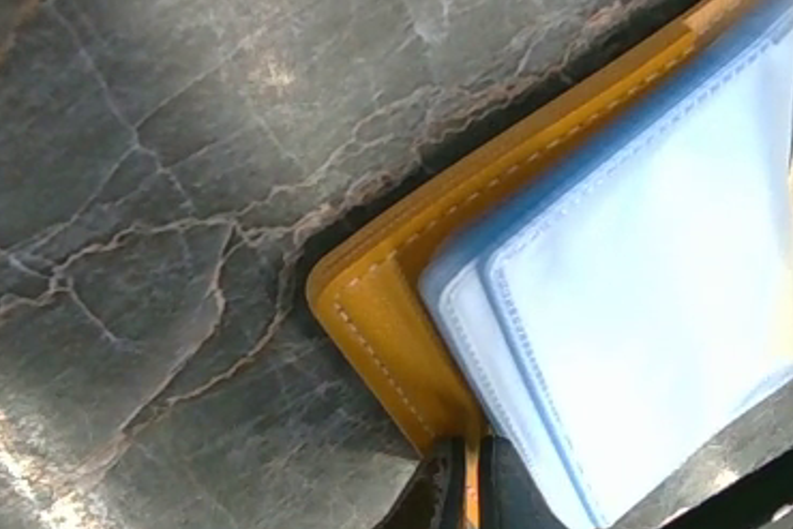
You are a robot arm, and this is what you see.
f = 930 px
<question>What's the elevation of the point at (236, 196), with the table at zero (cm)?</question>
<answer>0.0</answer>
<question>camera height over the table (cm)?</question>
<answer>8.4</answer>
